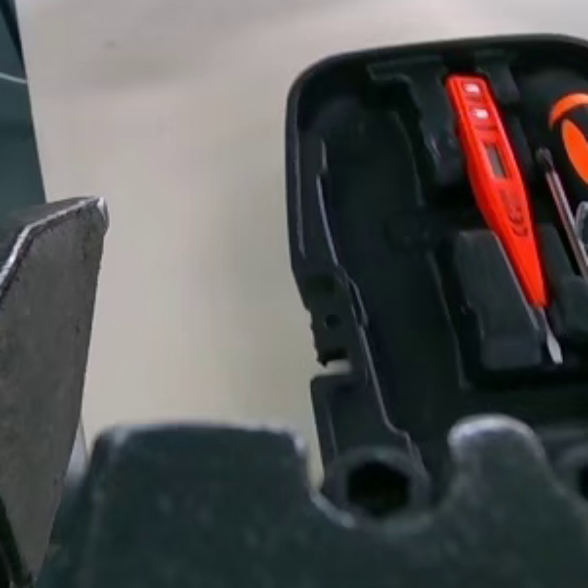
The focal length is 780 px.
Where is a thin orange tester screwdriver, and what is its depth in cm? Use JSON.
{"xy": [489, 176], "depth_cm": 27.2}
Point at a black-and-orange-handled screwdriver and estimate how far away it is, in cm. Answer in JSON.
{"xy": [579, 155], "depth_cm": 27.7}
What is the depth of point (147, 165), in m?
0.306
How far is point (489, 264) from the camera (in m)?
0.253
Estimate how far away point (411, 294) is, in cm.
25.3
